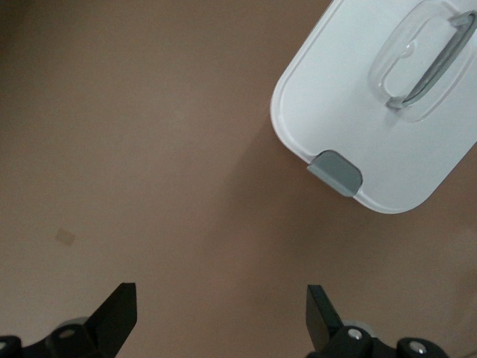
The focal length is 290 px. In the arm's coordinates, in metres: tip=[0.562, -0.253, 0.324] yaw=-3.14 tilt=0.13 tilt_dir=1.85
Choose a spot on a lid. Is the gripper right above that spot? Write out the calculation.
Lid: pixel (375, 104)
Where the gripper would land: (227, 180)
Offset right in the image ≈ 0.172 m
Offset up in the image ≈ 0.111 m
Image right, in the arm's axes = (cos(yaw), sin(yaw)) = (cos(-3.14), sin(-3.14)) = (-1.000, -0.002)
Image up, in the arm's axes = (-sin(yaw), cos(yaw)) = (0.002, -1.000)
Move = offset right × image right + offset up × image up = 0.172 × (-1.000, -0.002) + 0.111 × (0.002, -1.000) = (-0.172, -0.111) m
New position = tip + move = (0.562, -0.253) + (-0.172, -0.111) = (0.390, -0.364) m
Distance to move = √((-0.172)² + (-0.111)²) = 0.205 m
Lined up (within 0.02 m)? 0.205 ≥ 0.02, so no
